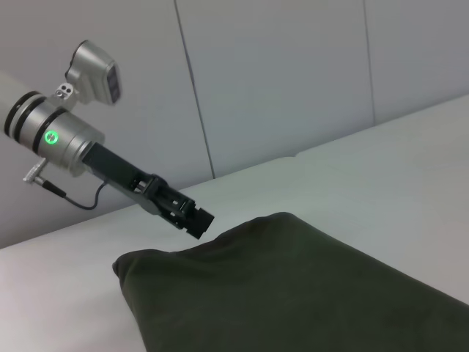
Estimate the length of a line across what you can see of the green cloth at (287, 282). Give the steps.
Real size ≈ 30.3 cm
Opposite edges: (120, 282), (420, 282)
Apparent size = 420 - 120 = 300 px
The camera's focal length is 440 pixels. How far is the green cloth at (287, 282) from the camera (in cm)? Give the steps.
Depth = focal length * real size / apparent size = 440 * 30.3 / 300 = 44.4 cm
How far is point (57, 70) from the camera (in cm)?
71.1
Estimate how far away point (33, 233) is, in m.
0.759
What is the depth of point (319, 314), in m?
0.383
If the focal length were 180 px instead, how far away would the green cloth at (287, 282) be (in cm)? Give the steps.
Depth = focal length * real size / apparent size = 180 * 30.3 / 300 = 18.2 cm
